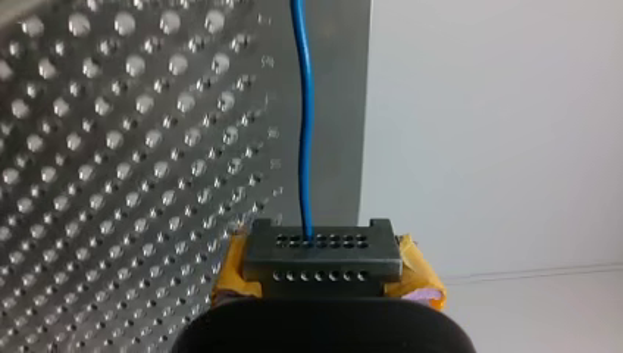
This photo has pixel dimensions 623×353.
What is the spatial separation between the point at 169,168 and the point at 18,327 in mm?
180

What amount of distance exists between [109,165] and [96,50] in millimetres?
64

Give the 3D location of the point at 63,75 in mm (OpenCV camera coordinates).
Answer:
(-119, -54, 212)

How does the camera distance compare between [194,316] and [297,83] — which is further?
[194,316]

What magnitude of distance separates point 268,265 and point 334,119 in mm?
137

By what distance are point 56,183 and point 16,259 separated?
0.226 ft

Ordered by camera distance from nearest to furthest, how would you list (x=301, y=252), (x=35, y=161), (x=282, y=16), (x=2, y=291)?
1. (x=301, y=252)
2. (x=282, y=16)
3. (x=35, y=161)
4. (x=2, y=291)

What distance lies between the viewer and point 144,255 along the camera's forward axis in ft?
0.926

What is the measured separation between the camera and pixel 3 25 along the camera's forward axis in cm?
19.7

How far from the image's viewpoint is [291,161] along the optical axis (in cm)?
25.0

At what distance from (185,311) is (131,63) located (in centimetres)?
18.1

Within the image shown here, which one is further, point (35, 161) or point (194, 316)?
point (194, 316)

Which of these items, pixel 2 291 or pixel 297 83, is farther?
pixel 2 291

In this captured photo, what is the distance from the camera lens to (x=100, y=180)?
24.8 centimetres

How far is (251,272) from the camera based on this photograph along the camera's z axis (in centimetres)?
11.5

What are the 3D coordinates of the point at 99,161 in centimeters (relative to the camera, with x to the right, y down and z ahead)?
(-11.6, -1.5, 24.0)

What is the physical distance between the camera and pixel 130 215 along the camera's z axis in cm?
26.3

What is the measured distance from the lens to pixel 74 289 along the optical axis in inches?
11.60

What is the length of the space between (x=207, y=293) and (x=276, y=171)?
0.366ft

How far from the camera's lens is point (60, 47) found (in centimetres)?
20.4

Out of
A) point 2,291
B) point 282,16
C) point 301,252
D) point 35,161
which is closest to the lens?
point 301,252

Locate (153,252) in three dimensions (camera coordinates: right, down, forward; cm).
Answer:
(-10.2, 4.0, 28.2)

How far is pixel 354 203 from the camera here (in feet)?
0.892
